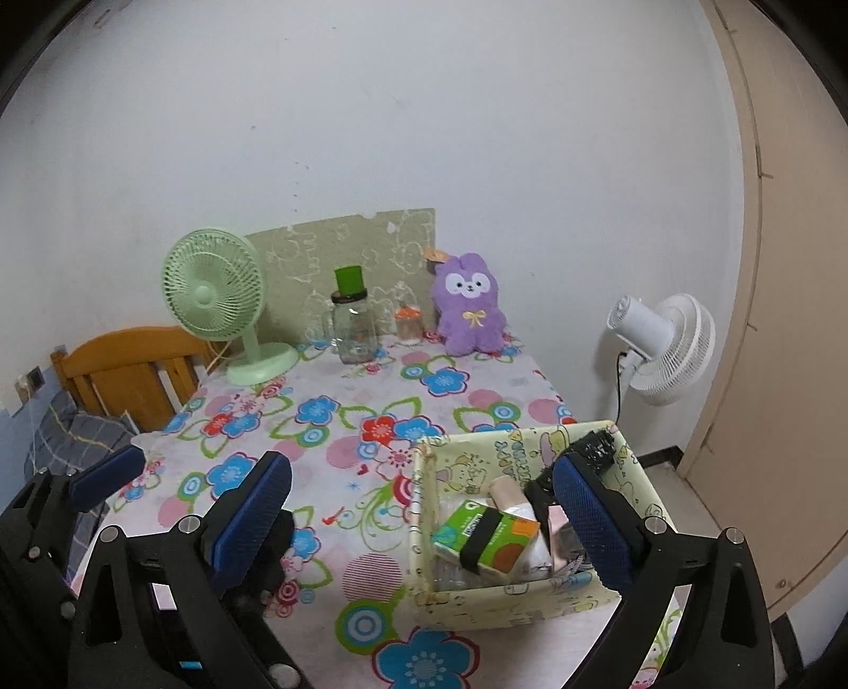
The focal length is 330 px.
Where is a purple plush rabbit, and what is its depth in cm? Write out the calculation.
Location: (472, 321)
Edges: (439, 310), (497, 300)
Size in pixels = sqrt((497 - 439)**2 + (310 - 300)**2) = 59 px
Actual size ~ 12.0 cm
Distance from the camera = focal length * actual size / size in pixels = 330 * 12.0 / 59 = 67.1 cm
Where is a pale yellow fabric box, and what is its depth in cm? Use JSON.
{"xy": [451, 465], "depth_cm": 30.0}
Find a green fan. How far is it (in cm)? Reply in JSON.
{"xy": [213, 283], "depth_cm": 46.4}
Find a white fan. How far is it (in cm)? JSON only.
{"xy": [669, 338], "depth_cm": 60.1}
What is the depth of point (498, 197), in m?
0.65
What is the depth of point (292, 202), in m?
0.62
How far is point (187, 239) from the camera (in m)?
0.43
